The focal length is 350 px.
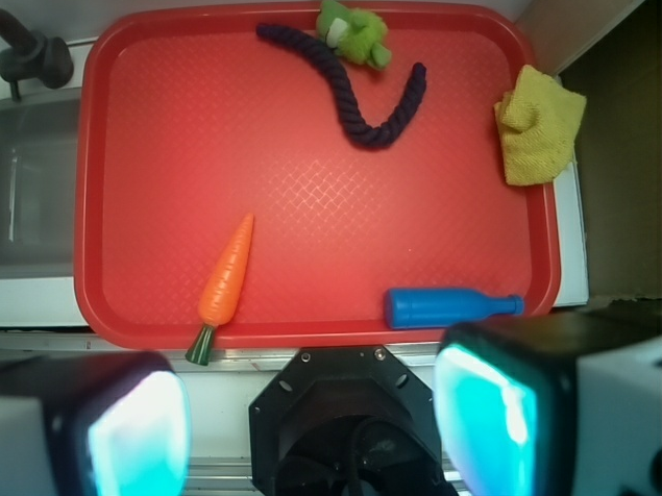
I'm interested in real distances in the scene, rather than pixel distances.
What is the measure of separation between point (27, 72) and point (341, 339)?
0.36 m

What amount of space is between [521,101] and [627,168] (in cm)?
9.9

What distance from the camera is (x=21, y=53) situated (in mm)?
253

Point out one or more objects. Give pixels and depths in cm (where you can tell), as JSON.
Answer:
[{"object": "carrot", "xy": [227, 275], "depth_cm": 26.5}, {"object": "bottle", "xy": [441, 306], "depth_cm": 26.1}, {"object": "cloth", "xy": [539, 126], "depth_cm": 25.8}, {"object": "tray", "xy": [123, 133], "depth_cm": 28.7}, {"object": "rope", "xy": [347, 95]}, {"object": "plush toy", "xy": [354, 35], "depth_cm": 28.2}]

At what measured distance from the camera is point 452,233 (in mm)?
295

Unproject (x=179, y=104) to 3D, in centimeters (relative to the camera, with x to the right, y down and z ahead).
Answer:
(-13.2, -12.6, 29.1)

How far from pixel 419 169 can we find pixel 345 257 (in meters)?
0.10

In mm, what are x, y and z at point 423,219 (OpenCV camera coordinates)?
(79, -24, 295)

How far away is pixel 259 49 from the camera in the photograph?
300 millimetres

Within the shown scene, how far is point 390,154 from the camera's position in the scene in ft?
0.98

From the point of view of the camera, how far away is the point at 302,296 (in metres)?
0.28

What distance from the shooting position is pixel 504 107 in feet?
0.90

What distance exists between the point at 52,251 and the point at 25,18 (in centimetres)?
21.3

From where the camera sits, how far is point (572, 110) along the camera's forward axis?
0.26m

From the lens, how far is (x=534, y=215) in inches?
11.60
